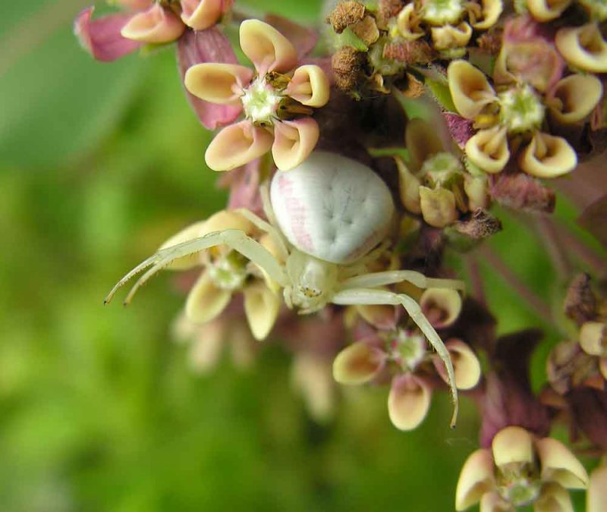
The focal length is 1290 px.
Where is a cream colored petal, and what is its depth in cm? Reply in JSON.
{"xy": [237, 146], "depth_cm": 7.5}
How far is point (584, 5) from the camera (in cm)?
7.0
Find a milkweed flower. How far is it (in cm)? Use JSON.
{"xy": [521, 118], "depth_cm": 7.1}
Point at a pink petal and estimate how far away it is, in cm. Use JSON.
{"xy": [200, 54], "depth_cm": 7.9}
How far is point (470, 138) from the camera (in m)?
0.071
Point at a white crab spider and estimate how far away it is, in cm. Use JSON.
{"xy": [321, 245], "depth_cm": 7.4}
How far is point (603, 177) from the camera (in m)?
0.079
